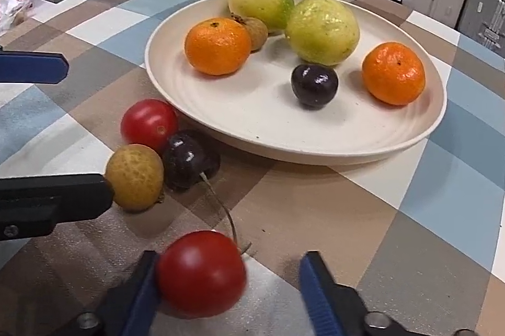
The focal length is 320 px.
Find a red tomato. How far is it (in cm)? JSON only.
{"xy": [203, 275], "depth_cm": 10.9}
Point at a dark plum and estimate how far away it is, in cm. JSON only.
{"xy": [313, 82], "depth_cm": 18.7}
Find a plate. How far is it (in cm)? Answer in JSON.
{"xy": [252, 110], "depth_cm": 20.2}
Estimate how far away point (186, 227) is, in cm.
15.6
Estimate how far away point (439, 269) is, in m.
0.14
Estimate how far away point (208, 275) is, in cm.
10.9
